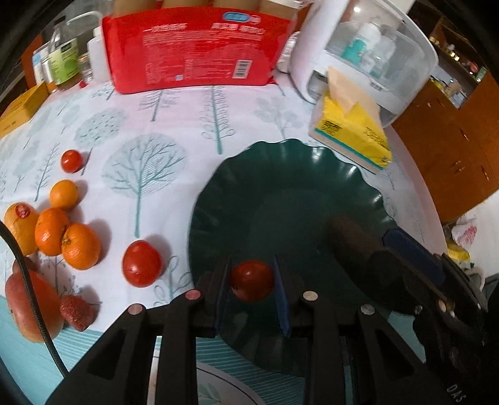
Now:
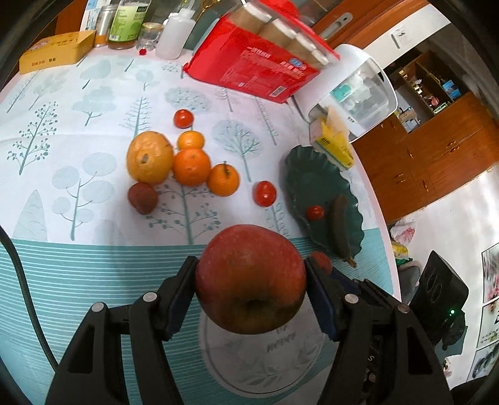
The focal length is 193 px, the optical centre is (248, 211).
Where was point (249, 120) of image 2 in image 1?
[180, 125]
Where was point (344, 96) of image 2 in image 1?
[360, 56]
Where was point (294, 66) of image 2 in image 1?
[239, 23]
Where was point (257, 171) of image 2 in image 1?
[155, 214]
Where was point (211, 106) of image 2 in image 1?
[123, 124]
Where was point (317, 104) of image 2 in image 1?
[314, 72]
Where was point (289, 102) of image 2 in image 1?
[283, 81]
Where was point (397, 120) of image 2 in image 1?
[443, 96]
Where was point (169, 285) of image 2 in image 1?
on the gripper
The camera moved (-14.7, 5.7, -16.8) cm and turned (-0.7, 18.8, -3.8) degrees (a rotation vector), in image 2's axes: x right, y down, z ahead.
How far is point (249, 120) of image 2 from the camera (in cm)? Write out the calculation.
Same point in image 1: (180, 125)
Lens distortion: too large to triangulate
Depth by eye: about 34.4 cm
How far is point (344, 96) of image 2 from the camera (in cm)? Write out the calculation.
Same point in image 1: (360, 56)
Lens distortion: too large to triangulate
Depth by eye: about 46.5 cm
